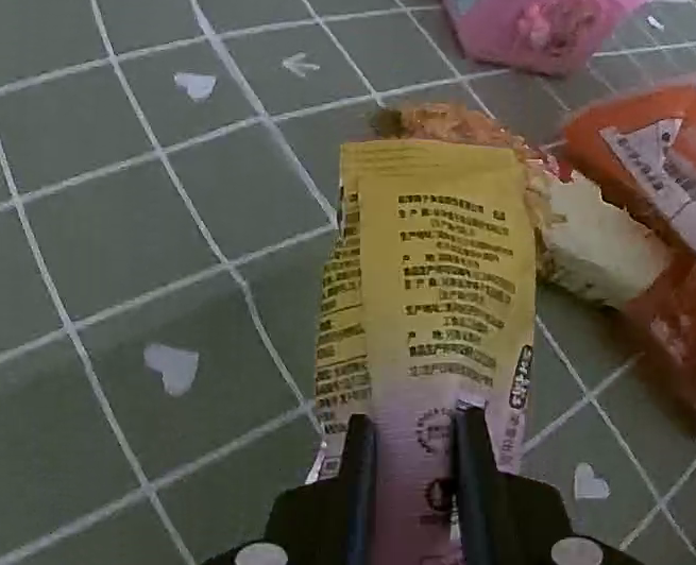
### Say the depth of the point at <112, 364>. Tell me briefly.
Roughly 166 mm.

### the yellow-and-pink snack wrapper at <427, 281> further than 50 mm from cam
yes

